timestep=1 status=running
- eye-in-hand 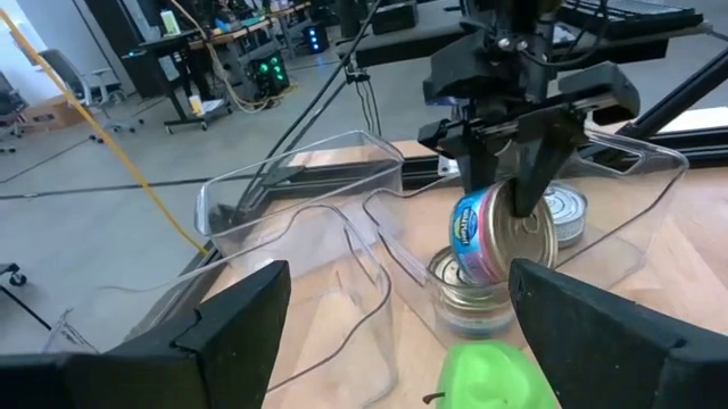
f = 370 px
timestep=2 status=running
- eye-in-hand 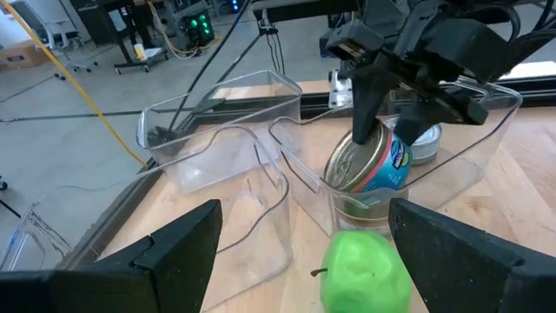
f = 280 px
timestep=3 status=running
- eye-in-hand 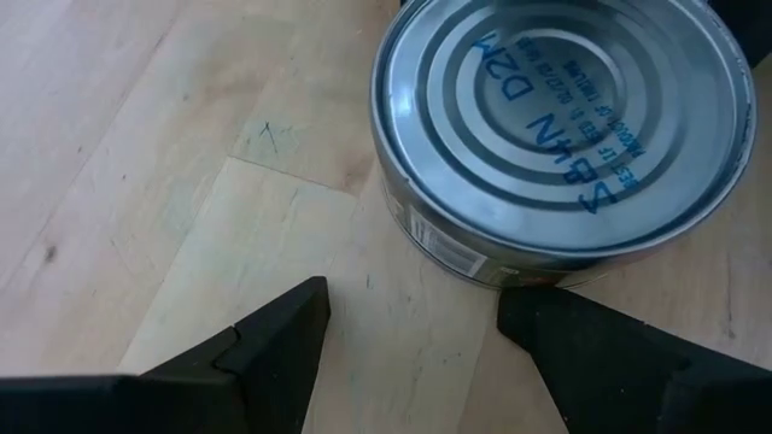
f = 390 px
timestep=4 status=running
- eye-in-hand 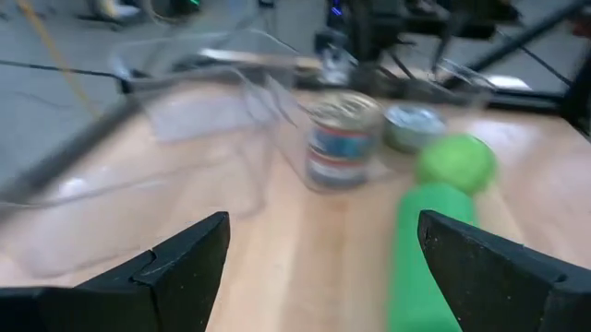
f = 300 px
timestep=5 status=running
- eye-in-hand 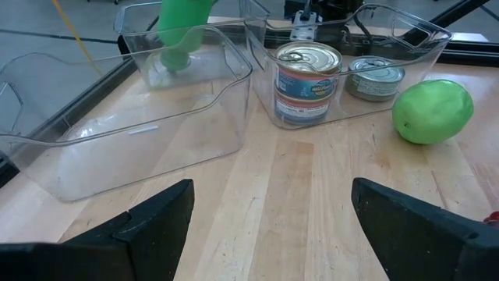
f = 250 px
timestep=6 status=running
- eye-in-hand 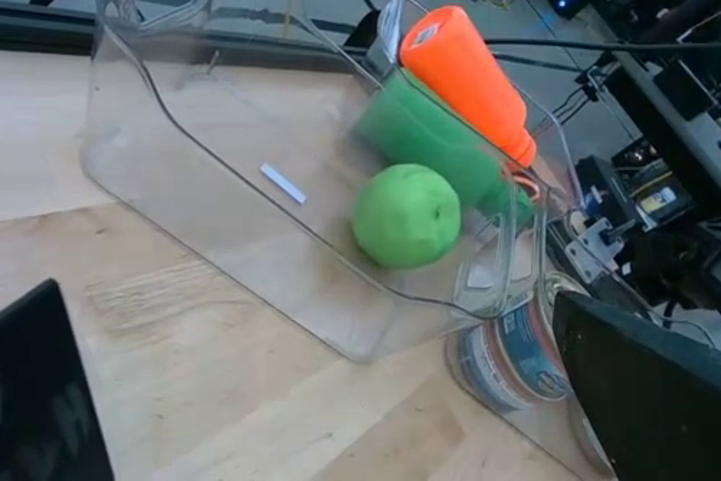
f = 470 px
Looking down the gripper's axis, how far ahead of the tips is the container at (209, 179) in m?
0.154 m

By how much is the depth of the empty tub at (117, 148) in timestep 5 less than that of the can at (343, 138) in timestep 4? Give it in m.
0.086 m

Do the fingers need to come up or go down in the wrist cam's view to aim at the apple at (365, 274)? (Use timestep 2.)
down

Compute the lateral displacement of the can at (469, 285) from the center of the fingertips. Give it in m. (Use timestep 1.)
right: 0.073 m

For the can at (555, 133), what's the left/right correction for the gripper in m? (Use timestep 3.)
right: 0.022 m

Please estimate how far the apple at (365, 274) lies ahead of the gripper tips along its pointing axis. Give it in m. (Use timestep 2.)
0.072 m

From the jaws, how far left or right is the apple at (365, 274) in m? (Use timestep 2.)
right: 0.053 m

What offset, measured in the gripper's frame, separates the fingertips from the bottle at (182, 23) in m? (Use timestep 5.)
left: 0.117 m, up: 0.096 m and forward: 0.323 m

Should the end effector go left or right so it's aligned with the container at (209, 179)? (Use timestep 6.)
left

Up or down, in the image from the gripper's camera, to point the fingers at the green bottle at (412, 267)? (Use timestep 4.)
down

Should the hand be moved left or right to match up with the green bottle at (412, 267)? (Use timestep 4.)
right

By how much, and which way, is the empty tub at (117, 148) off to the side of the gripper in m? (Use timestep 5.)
left: 0.140 m

